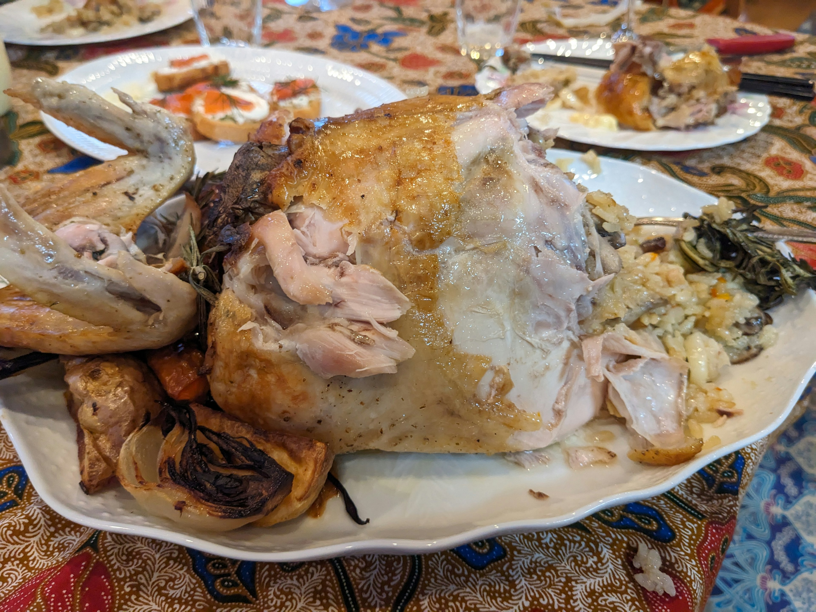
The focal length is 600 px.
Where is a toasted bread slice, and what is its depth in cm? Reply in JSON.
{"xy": [189, 76], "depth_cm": 48.5}
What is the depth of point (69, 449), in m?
0.234
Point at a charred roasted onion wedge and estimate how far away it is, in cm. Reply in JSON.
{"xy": [219, 469], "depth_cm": 22.0}
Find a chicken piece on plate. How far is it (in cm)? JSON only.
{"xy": [413, 286], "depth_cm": 22.3}
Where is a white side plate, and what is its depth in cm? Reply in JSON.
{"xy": [243, 64], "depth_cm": 52.8}
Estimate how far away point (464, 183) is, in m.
0.227
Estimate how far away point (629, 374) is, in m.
0.257
